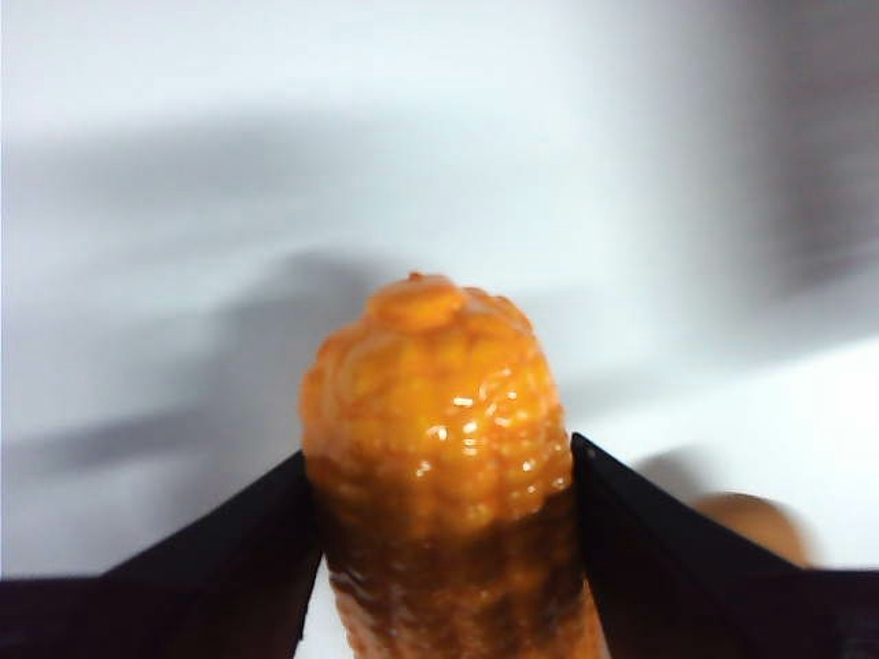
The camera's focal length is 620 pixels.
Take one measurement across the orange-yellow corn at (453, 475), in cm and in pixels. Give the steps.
Actual span ≈ 4.4 cm
Edge pixels: (319, 498), (572, 455)
Span in pixels = sqrt((572 - 319)^2 + (498 - 455)^2) = 257 px
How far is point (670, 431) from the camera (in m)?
0.21
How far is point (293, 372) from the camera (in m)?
0.18
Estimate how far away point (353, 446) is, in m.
0.10
